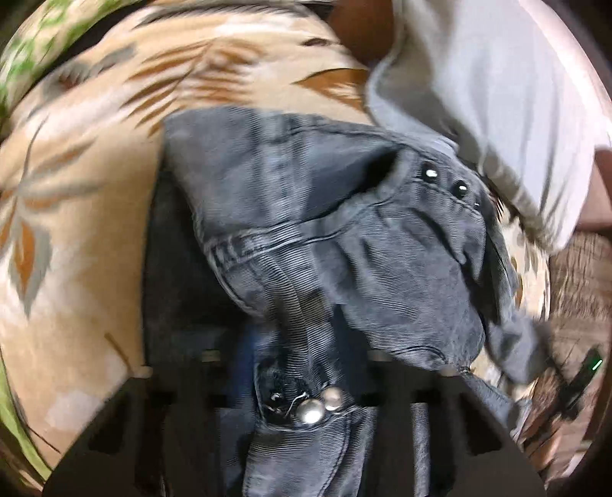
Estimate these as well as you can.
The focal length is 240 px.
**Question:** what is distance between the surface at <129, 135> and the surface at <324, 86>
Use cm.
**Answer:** 18.5 centimetres

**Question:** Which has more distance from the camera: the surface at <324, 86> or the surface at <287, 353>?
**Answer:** the surface at <324, 86>

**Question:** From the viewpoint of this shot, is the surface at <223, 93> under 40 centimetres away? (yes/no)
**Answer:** yes

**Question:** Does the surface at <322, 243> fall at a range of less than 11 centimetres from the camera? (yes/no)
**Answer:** no

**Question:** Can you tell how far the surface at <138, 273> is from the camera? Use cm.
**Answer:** 11.1 centimetres

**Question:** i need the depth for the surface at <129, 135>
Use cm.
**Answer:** 12.2 centimetres

